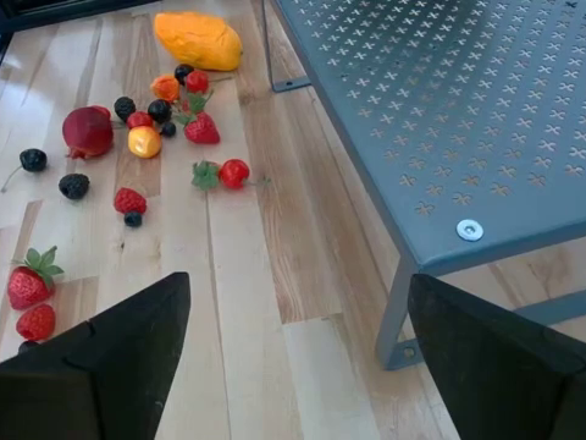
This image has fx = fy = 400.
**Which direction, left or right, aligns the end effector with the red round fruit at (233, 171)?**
Left.

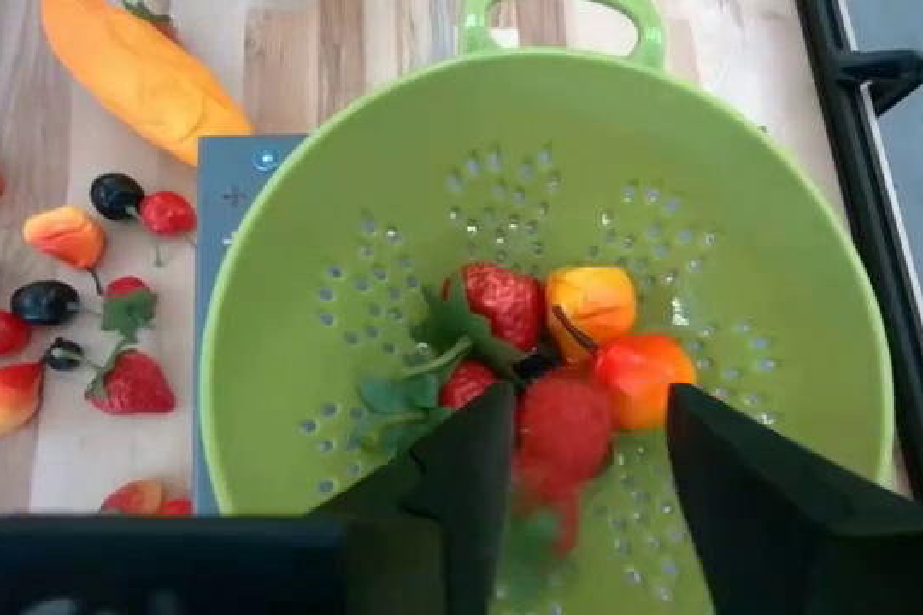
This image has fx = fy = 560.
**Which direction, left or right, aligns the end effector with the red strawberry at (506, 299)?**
Left.

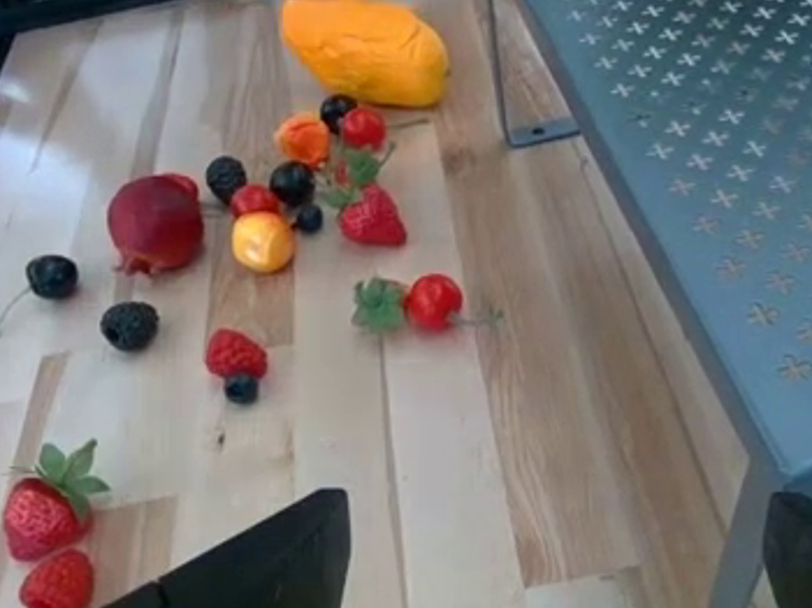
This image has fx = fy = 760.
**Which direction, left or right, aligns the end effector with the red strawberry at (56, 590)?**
Left.

